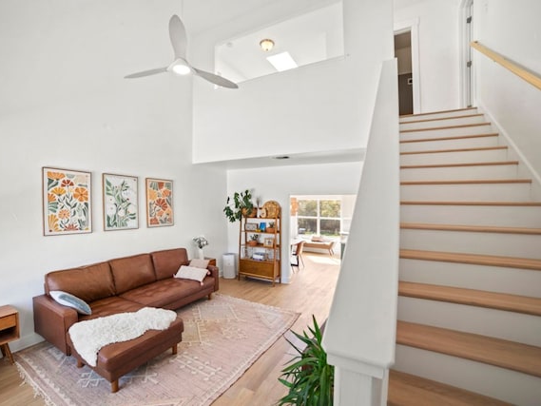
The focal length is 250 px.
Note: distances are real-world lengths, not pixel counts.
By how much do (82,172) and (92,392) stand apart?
8.22 feet

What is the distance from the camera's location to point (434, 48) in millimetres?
4529

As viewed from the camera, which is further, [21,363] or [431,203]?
[21,363]

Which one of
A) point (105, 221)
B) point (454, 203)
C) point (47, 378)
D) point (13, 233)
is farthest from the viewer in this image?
point (105, 221)

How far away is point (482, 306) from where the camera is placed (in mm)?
1217

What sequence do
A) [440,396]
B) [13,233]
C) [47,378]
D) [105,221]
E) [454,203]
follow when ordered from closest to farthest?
[440,396], [454,203], [47,378], [13,233], [105,221]

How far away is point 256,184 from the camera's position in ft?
18.1

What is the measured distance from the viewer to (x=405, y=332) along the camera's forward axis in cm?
124

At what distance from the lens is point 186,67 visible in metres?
2.40

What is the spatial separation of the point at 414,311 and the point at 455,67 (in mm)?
4793

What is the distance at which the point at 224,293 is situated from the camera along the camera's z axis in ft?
14.8

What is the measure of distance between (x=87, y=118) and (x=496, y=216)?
4.46 meters

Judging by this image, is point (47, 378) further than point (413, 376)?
Yes

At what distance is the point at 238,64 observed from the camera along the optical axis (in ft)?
17.8

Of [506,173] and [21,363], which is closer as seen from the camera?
[506,173]

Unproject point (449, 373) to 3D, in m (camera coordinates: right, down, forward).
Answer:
(0.79, 0.75, 1.12)

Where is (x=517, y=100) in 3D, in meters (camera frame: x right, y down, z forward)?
(2.05, -0.85, 2.11)

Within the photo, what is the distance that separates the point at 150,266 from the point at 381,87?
12.6 feet

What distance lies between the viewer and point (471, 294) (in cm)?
131

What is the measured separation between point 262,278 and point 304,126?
302cm

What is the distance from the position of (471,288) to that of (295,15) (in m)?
4.36

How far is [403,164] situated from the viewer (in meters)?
2.39

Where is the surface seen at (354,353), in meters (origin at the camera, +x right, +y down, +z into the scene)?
(0.18, 0.32, 0.54)
